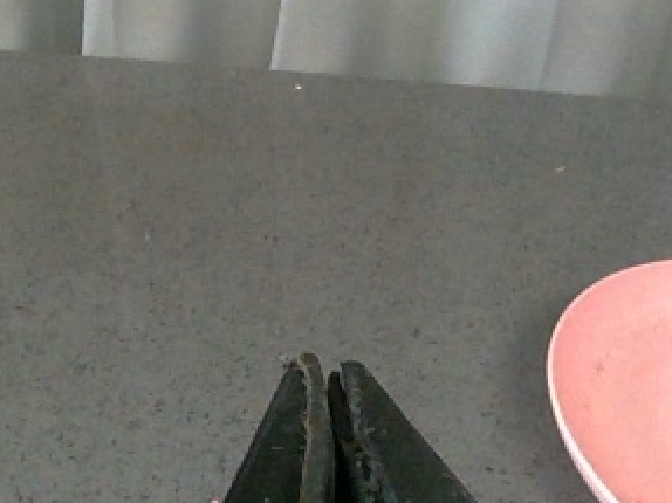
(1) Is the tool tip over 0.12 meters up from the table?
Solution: Yes.
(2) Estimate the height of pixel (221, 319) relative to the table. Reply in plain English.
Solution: Pixel (221, 319) is 0.000 meters above the table.
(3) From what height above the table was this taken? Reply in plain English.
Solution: The camera is 0.304 meters above the table.
